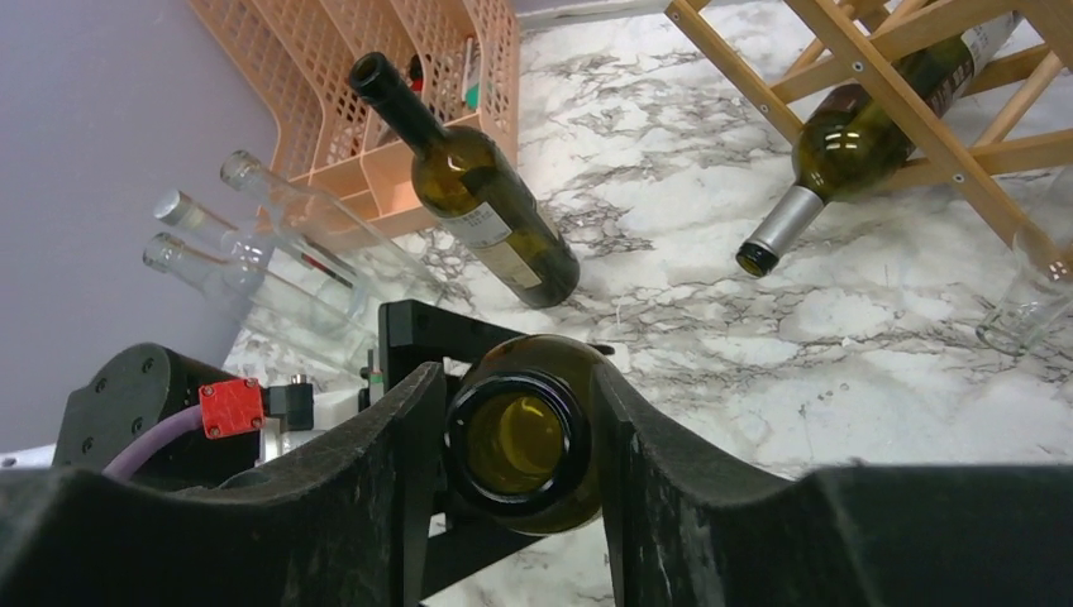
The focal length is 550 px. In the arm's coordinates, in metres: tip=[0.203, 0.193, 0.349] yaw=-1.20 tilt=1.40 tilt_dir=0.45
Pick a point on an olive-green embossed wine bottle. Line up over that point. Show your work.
Olive-green embossed wine bottle: pixel (519, 467)
Where the gripper would land: (520, 376)
Offset right in the image ≈ -0.006 m
Offset up in the image ≈ -0.021 m
Image right, in the arm's axes = (cos(yaw), sin(yaw)) = (cos(-1.20), sin(-1.20)) = (0.362, -0.932)
Image up, in the arm's axes = (-sin(yaw), cos(yaw)) = (0.932, 0.362)
Move = offset right × image right + offset up × image up = -0.006 × (0.362, -0.932) + (-0.021) × (0.932, 0.362) = (-0.022, -0.002) m
New position = tip + move = (0.203, 0.193) + (-0.022, -0.002) = (0.181, 0.191) m
Length of the move = √((-0.022)² + (-0.002)²) = 0.022 m
Lined up before moving (within 0.02 m)? 0.022 ≥ 0.02, so no
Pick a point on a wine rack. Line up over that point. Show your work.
Wine rack: pixel (906, 28)
Where the gripper would land: (520, 376)
Offset right in the image ≈ 0.176 m
Offset up in the image ≈ 0.242 m
Image right, in the arm's axes = (cos(yaw), sin(yaw)) = (cos(-1.20), sin(-1.20)) = (0.362, -0.932)
Image up, in the arm's axes = (-sin(yaw), cos(yaw)) = (0.932, 0.362)
Move = offset right × image right + offset up × image up = 0.176 × (0.362, -0.932) + 0.242 × (0.932, 0.362) = (0.289, -0.076) m
New position = tip + move = (0.203, 0.193) + (0.289, -0.076) = (0.492, 0.117) m
Length of the move = √(0.289² + (-0.076)²) = 0.299 m
Lined up before moving (within 0.02 m)? 0.299 ≥ 0.02, so no
